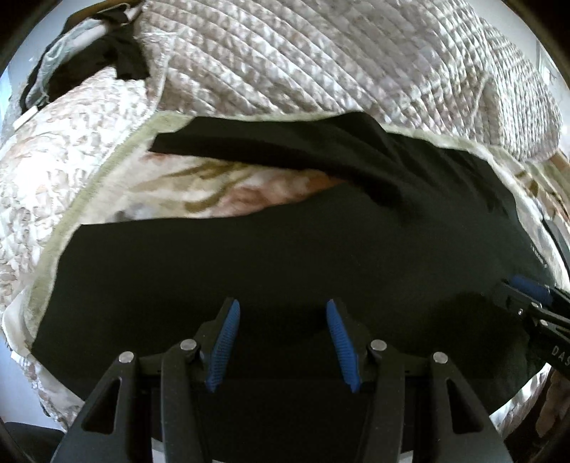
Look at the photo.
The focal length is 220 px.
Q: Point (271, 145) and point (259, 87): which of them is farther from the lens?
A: Looks like point (259, 87).
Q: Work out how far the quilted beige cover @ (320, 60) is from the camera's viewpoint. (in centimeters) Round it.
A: Around 33 cm.
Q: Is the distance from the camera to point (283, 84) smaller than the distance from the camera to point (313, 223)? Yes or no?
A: no
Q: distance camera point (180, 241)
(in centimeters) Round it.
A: Somewhere near 16 cm.
